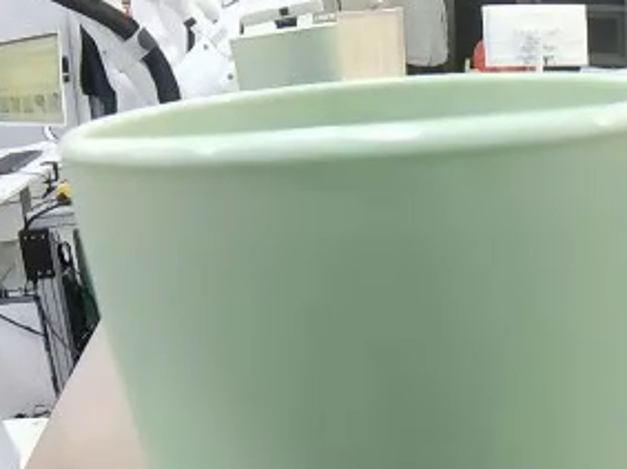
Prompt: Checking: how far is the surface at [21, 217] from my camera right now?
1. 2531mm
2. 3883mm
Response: 1.

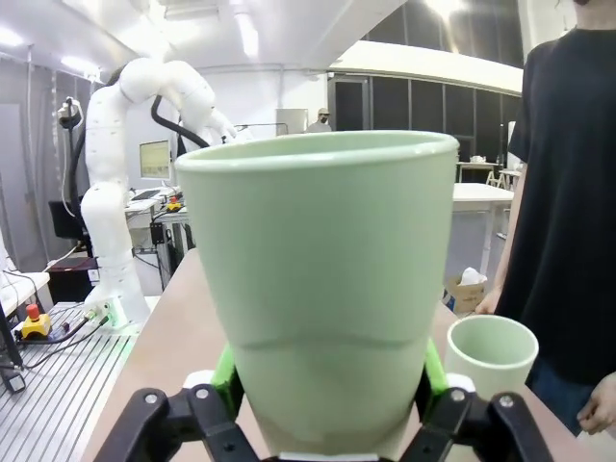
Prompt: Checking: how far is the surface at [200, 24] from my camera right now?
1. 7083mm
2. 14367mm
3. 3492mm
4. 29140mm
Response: 3.

